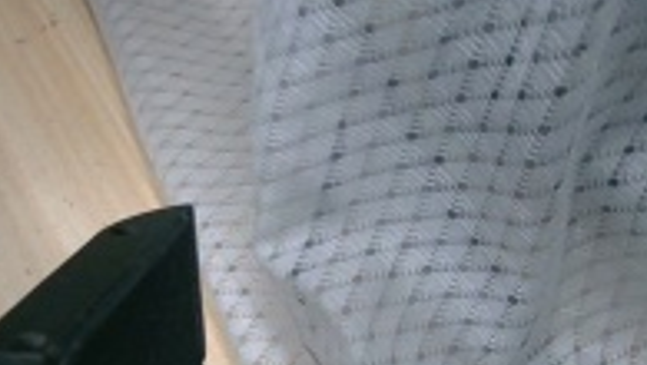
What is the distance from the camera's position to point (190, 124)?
203mm

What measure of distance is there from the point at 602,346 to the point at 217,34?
5.30 inches

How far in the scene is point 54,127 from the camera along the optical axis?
8.64 inches

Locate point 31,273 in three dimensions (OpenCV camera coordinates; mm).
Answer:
(-78, 25, 204)

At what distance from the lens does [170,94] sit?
209mm

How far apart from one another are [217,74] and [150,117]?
2.2 cm

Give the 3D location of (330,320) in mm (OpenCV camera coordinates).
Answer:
(2, 32, 166)

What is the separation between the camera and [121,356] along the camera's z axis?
76mm

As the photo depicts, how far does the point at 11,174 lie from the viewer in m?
0.22

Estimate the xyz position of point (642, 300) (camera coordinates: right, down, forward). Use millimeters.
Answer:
(75, 28, 161)

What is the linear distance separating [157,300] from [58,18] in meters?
0.17

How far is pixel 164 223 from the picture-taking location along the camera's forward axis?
0.09 m

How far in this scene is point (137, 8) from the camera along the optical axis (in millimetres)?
222

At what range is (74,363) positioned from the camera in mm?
67

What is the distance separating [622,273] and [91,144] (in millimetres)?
149

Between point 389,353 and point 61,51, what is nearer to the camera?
point 389,353

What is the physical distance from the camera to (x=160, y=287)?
0.280 feet

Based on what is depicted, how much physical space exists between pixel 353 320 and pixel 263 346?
0.084 ft

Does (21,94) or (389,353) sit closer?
(389,353)

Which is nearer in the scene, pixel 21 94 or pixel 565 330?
pixel 565 330
